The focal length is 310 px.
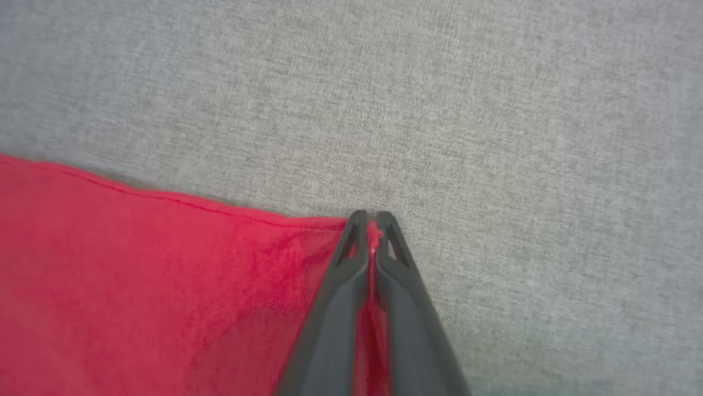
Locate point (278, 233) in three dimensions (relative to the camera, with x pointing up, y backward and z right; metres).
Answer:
(-0.012, -0.102, -0.024)

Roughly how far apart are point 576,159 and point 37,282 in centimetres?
19.3

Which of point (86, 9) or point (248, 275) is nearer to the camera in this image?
point (248, 275)

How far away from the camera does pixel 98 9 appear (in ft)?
0.396

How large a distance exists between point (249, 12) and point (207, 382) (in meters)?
0.133

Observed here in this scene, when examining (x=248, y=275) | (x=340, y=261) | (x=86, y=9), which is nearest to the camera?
(x=340, y=261)

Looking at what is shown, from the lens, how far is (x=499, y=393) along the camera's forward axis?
0.328 feet

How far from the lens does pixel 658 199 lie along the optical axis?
4.16 inches

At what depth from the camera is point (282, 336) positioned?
0.098m

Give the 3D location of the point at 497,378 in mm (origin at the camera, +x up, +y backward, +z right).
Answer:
(-60, -101, 49)

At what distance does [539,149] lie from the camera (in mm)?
108

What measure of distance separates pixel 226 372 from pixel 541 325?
0.105 meters

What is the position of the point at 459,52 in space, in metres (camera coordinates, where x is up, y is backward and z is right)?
(0.056, -0.114, 0.041)

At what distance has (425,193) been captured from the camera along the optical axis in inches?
4.24

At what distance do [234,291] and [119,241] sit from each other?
0.043 metres

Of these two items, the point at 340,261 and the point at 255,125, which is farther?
the point at 255,125

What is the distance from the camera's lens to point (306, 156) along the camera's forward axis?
110mm

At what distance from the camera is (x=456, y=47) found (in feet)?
0.375

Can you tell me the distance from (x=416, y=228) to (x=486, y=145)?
0.040 meters

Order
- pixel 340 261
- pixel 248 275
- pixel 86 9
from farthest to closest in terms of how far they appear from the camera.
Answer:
pixel 86 9, pixel 248 275, pixel 340 261

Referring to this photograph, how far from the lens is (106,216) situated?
104 millimetres

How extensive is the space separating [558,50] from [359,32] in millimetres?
78
